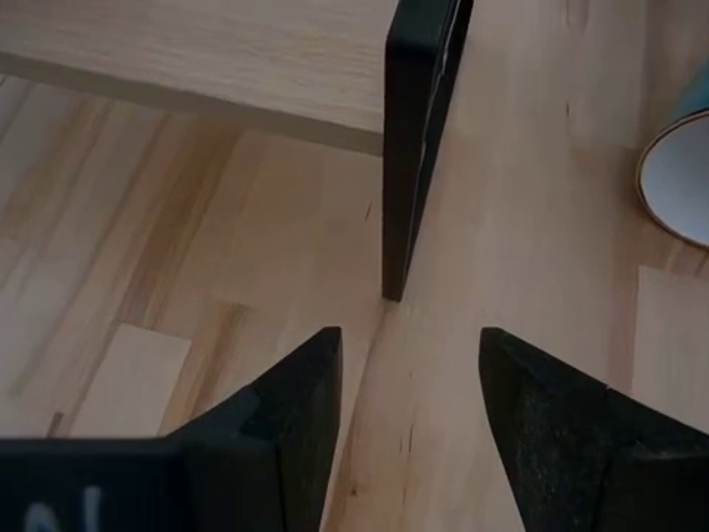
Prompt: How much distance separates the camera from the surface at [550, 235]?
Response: 10.9 inches

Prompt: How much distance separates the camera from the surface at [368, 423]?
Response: 9.5 inches

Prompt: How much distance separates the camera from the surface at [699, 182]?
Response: 9.7 inches

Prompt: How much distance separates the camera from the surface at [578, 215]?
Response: 11.0 inches

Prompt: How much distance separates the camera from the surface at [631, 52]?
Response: 12.7 inches

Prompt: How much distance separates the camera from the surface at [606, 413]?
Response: 2.6 inches

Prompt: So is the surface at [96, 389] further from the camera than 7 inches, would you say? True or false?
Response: true

